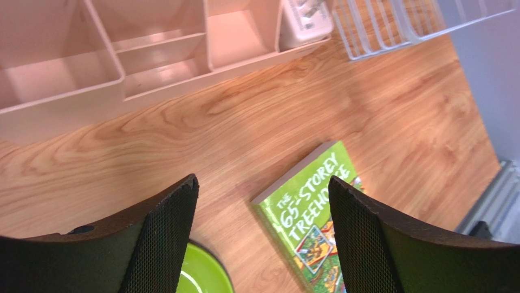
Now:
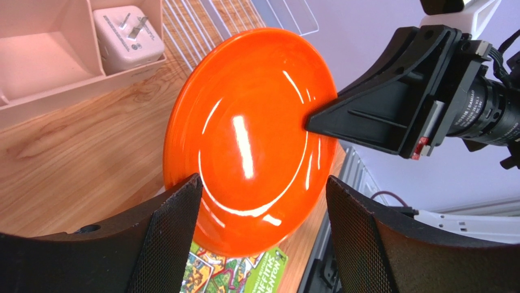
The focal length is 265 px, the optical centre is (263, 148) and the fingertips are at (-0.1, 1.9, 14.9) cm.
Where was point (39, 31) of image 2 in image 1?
[237, 9]
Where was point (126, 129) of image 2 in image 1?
[281, 101]
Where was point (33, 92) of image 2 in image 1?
[227, 63]
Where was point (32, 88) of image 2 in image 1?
[227, 59]
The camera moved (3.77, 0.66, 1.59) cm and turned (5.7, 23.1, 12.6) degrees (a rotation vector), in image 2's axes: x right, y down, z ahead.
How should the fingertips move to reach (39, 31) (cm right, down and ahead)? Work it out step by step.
Match in image 1: (237, 9)
Lens distortion: small
Without the rotation = (237, 9) rotated by (-5.7, -23.1, -12.6) degrees = (91, 45)
Disparity in x = 91 - 39 = 52 px
Pixels from centre = 91 - 263 = -172 px
Depth = (focal length * move right - pixels from centre * move ahead) / disparity = (265 * 3.77 - (-172) * 1.59) / 52 = (999.05 - (-273.48)) / 52 = 1272.53 / 52 = 24.5 cm
Right of the camera: about -21.0 cm
Down from the camera: about -11.0 cm
Offset = (right, down, depth) - fingertips = (-21.0, -11.0, 24.5) - (-0.1, 1.9, 14.9) = (-20.9, -12.9, 9.6) cm
If I closed now, would that point be between the fingertips? no
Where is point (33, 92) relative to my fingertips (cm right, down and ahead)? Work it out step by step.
Match in image 1: (227, 63)
Lens distortion: small
Without the rotation = (227, 63) rotated by (-5.7, -23.1, -12.6) degrees = (90, 104)
Disparity in x = 90 - 33 = 57 px
Pixels from centre = 90 - 263 = -173 px
Depth = (focal length * move right - pixels from centre * move ahead) / disparity = (265 * 3.77 - (-173) * 1.59) / 57 = (999.05 - (-275.07)) / 57 = 1274.12 / 57 = 22.4 cm
Right of the camera: about -19.8 cm
Down from the camera: about -4.9 cm
Offset = (right, down, depth) - fingertips = (-19.8, -4.9, 22.4) - (-0.1, 1.9, 14.9) = (-19.7, -6.8, 7.5) cm
If I closed now, would that point be between the fingertips? no
